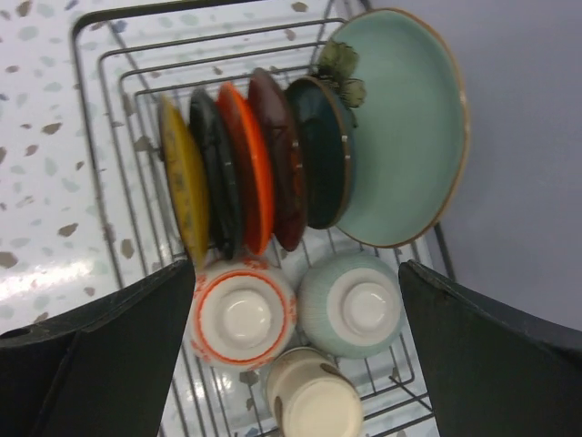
How far is the small dark teal plate located at (322,117) from the end effector fingertips in mm?
173 mm
How far away is the red-patterned white bowl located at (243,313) from the hand's fingertips in mm?
164 mm
Relative to the gripper, how far over to the left or right is the rack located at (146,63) in mm?
left by 165 mm
How far must the jaws travel forward to reach the level of the rack in mm?
303 mm
